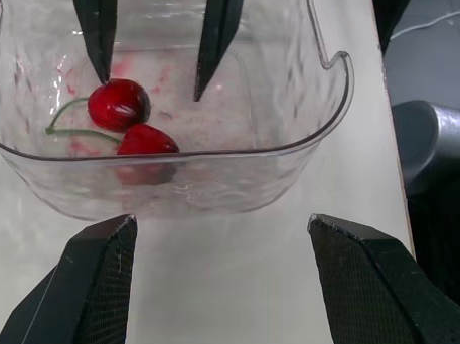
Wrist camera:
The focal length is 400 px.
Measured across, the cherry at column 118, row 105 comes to 3 centimeters.
